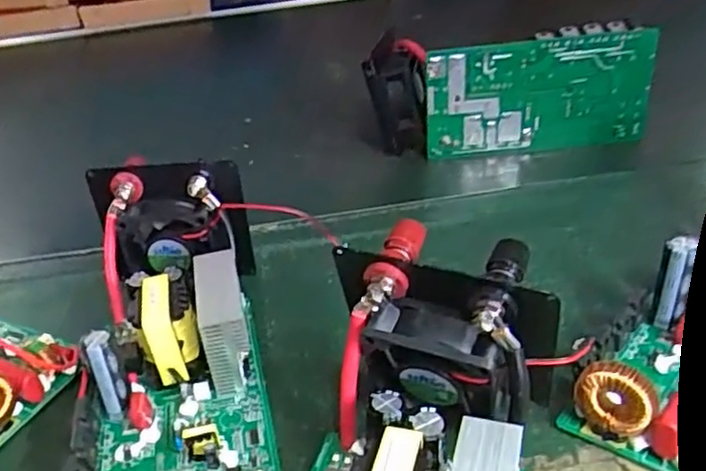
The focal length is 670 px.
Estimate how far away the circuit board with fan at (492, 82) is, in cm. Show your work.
Endpoints: (369, 95), (652, 82)
Physical size ~ 24.9 cm
Size in pixels = sqrt((652 - 369)**2 + (95 - 82)**2) = 283 px
Distance = focal length * physical size / size in pixels = 670 * 24.9 / 283 = 59.0 cm
